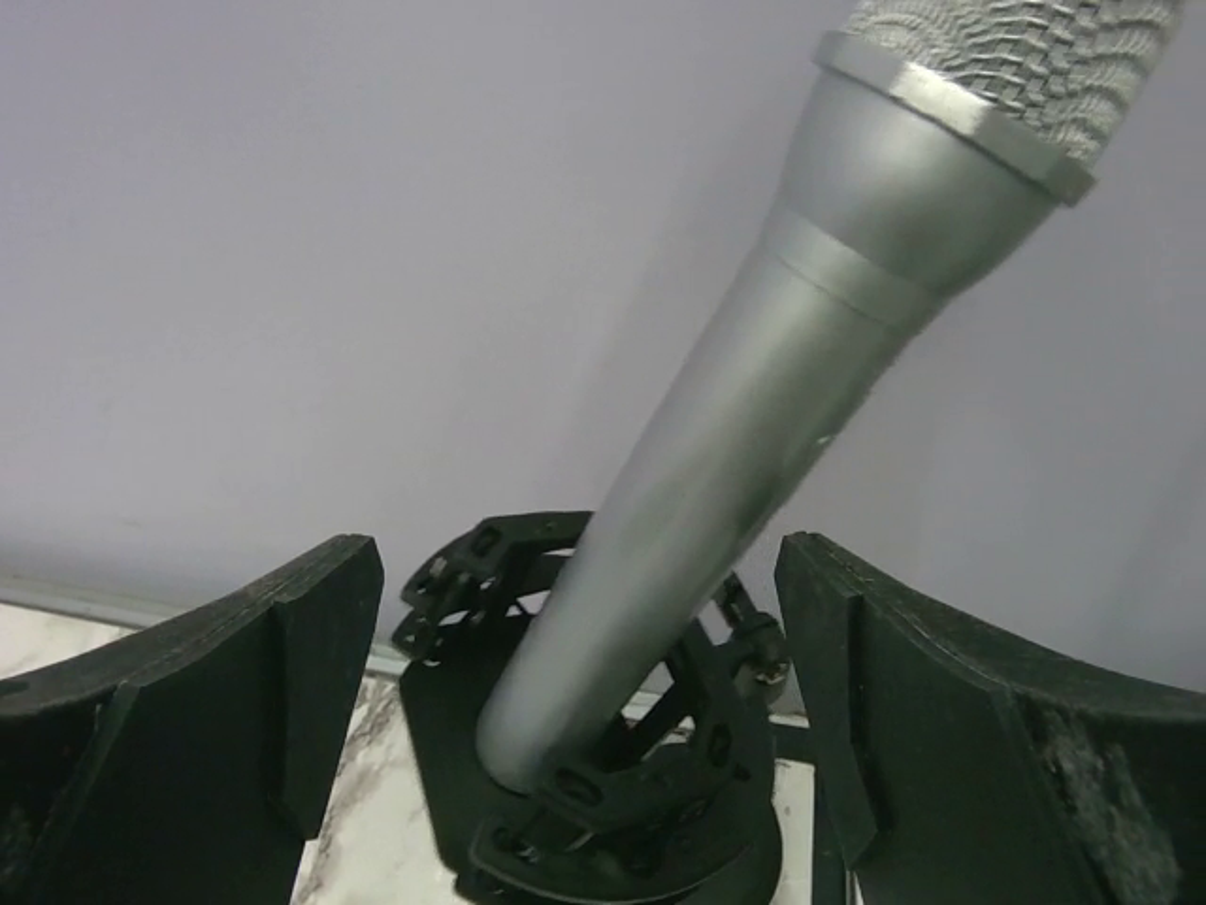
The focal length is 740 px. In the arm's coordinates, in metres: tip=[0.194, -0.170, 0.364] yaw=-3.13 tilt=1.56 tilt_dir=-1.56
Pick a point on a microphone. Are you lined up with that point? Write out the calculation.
Microphone: at (961, 117)
Spot straight below the gripper: (584, 609)
Offset right in the image ≈ 0.057 m
Offset up in the image ≈ 0.019 m
Image right, in the arm's axes = (cos(yaw), sin(yaw)) = (cos(-3.13), sin(-3.13)) = (-1.000, -0.012)
Image up, in the arm's axes = (-sin(yaw), cos(yaw)) = (0.012, -1.000)
Move = offset right × image right + offset up × image up = 0.057 × (-1.000, -0.012) + 0.019 × (0.012, -1.000) = (-0.057, -0.020) m
Goal = tip + move = (0.194, -0.170) + (-0.057, -0.020) = (0.137, -0.190) m
Length of the move = √((-0.057)² + (-0.020)²) = 0.060 m
Lined up (within 0.02 m)? 0.060 ≥ 0.02, so no
